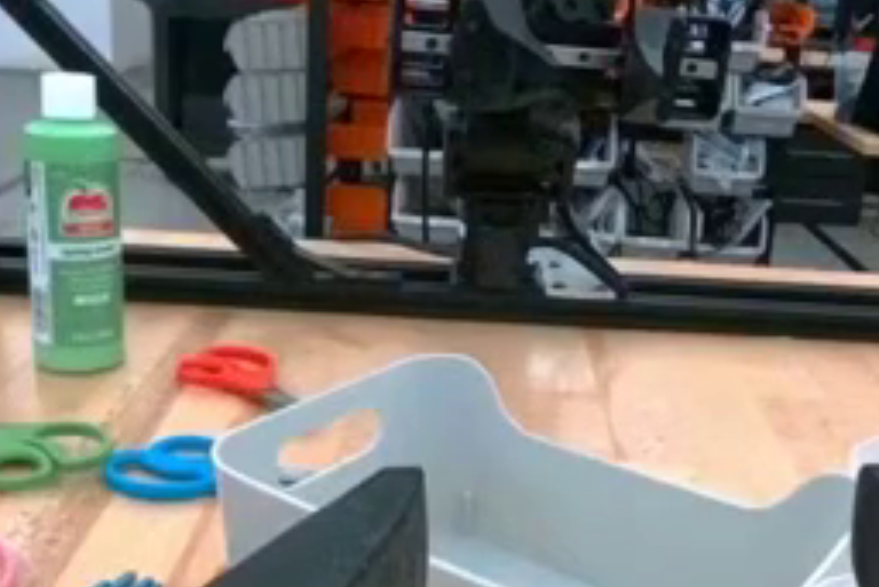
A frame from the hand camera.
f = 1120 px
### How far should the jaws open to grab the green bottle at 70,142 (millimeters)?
My estimate is 46 millimeters.

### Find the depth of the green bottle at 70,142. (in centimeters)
Close to 58.7 centimeters.

